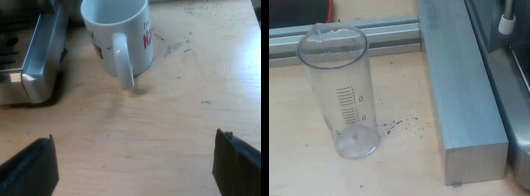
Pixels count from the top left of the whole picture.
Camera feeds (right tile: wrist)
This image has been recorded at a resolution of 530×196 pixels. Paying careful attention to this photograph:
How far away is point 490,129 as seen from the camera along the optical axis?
0.355m

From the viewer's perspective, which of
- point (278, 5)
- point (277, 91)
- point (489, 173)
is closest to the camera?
point (489, 173)

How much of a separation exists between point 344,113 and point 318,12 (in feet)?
0.735

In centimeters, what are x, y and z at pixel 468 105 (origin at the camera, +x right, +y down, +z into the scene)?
(5.9, 0.6, 37.6)

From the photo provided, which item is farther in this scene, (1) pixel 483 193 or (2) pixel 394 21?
(2) pixel 394 21

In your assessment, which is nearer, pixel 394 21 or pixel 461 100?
pixel 461 100

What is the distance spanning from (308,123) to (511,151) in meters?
0.201

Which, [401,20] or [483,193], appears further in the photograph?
[401,20]

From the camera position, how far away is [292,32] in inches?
19.80

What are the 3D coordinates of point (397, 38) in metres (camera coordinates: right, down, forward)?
(-0.002, -0.065, 0.496)

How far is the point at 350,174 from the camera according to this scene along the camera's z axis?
1.305 ft

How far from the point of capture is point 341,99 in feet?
1.148

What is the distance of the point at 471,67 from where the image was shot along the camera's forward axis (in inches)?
16.10

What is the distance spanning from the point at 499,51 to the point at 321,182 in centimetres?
20.1

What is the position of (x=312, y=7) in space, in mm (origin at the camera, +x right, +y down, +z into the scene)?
(-102, -107, 556)

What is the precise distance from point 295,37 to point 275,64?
1.50 inches

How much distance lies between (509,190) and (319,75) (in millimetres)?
182

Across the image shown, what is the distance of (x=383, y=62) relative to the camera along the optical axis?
1.647ft

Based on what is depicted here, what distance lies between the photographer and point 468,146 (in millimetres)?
345

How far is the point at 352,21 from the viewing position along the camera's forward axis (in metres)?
0.512

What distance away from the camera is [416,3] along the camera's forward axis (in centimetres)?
50.6

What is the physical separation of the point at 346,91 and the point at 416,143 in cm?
10.2

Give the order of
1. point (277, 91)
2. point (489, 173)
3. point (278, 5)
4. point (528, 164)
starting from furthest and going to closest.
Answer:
point (278, 5) > point (277, 91) > point (489, 173) > point (528, 164)
